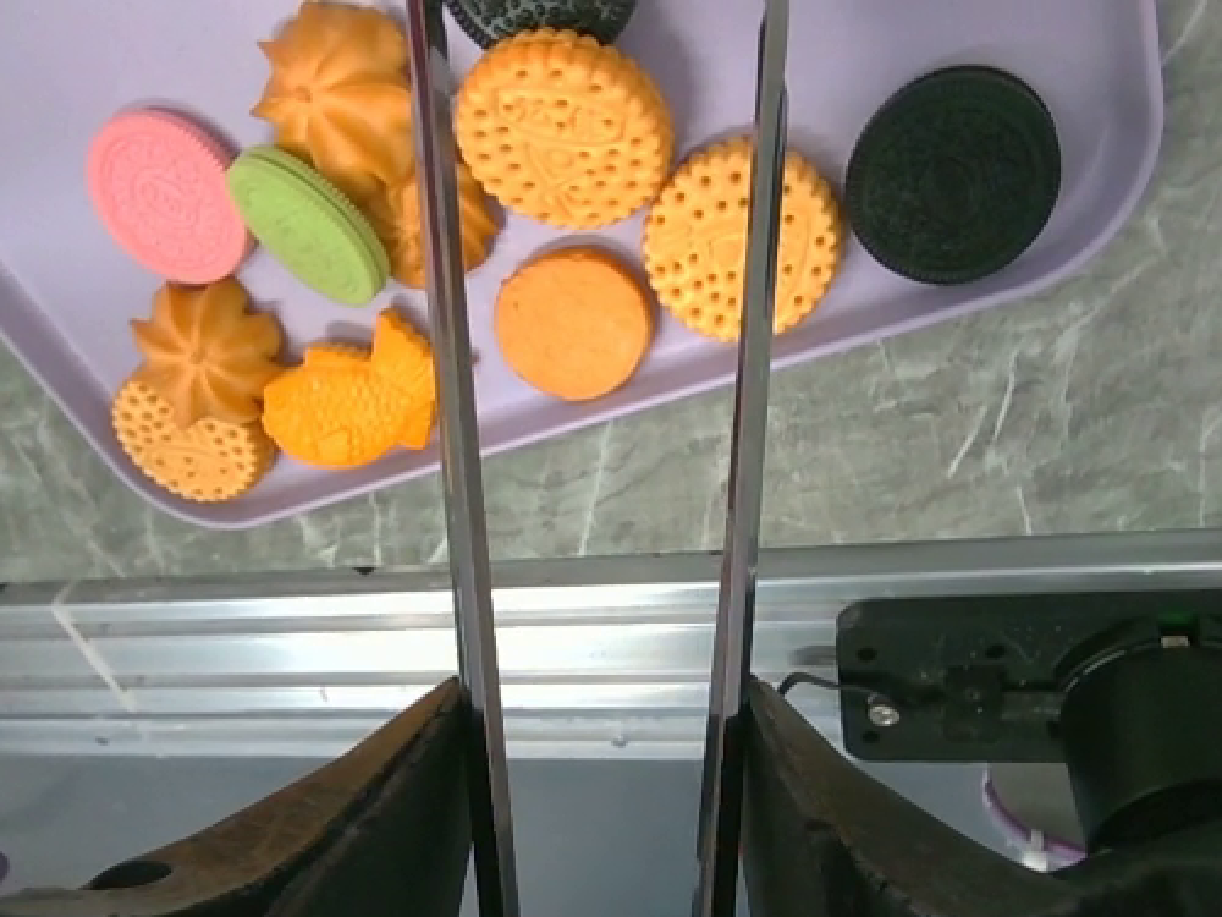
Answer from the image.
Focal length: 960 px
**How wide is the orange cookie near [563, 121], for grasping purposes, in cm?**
The real width of the orange cookie near [563, 121] is roughly 4.8 centimetres.

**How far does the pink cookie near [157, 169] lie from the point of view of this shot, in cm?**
The pink cookie near [157, 169] appears at a camera distance of 24.6 centimetres.

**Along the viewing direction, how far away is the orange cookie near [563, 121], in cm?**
The distance between the lens and the orange cookie near [563, 121] is 20.8 centimetres.

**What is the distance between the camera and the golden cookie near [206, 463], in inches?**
The camera is separated from the golden cookie near [206, 463] by 11.8 inches.

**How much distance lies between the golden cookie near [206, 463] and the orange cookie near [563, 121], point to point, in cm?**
The distance of the golden cookie near [206, 463] from the orange cookie near [563, 121] is about 16.3 centimetres.

